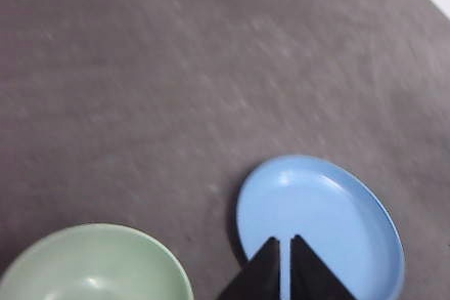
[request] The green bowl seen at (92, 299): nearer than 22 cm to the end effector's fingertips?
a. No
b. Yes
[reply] a
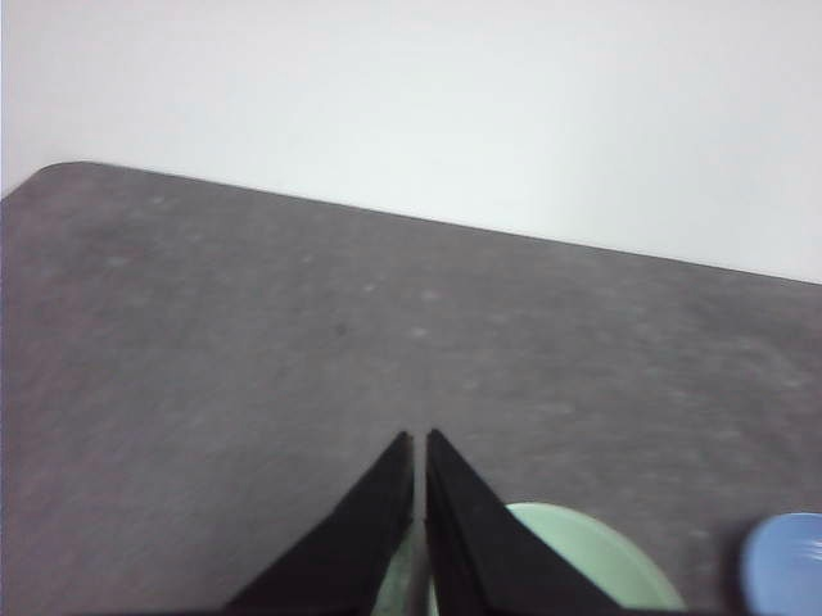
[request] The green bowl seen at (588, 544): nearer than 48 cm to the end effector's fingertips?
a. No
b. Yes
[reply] b
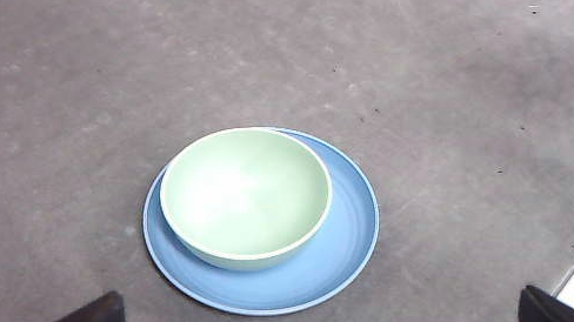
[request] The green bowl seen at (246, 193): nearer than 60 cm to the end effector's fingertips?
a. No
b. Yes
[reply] b
